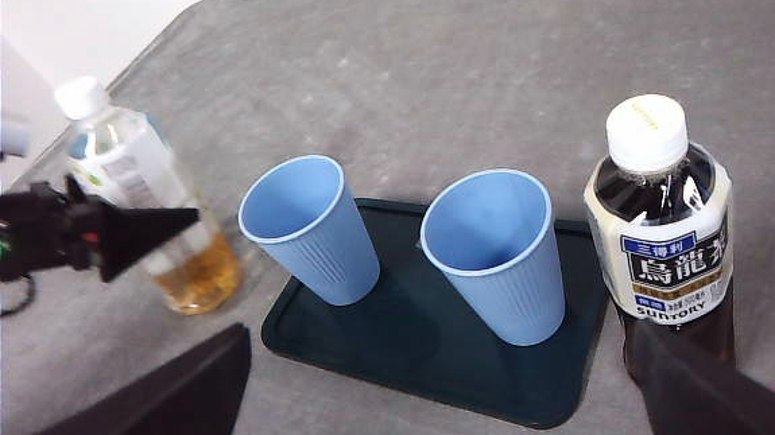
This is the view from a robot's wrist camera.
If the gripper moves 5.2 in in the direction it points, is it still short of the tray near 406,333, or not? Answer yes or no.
Yes.
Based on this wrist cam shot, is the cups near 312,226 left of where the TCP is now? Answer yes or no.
Yes.
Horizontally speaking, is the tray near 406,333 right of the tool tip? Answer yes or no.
No.
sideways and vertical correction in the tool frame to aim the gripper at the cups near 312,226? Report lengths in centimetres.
To center the cups near 312,226 on the tool axis, the gripper moves 8.9 cm to the left and 9.8 cm down.
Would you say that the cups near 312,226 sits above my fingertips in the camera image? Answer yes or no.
Yes.
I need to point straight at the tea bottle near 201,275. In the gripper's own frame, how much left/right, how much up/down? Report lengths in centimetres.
It's 20.2 cm to the left and 17.6 cm down.
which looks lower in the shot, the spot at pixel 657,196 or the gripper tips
The gripper tips are lower in the shot.
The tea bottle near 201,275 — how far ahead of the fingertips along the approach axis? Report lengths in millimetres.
Something like 348 mm.
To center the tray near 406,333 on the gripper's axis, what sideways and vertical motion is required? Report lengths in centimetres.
Aligning the claw with the tray near 406,333 in the gripper's own frame takes 2.7 cm to the left and 19.1 cm down.
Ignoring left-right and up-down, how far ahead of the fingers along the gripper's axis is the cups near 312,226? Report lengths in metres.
0.274 m forward.
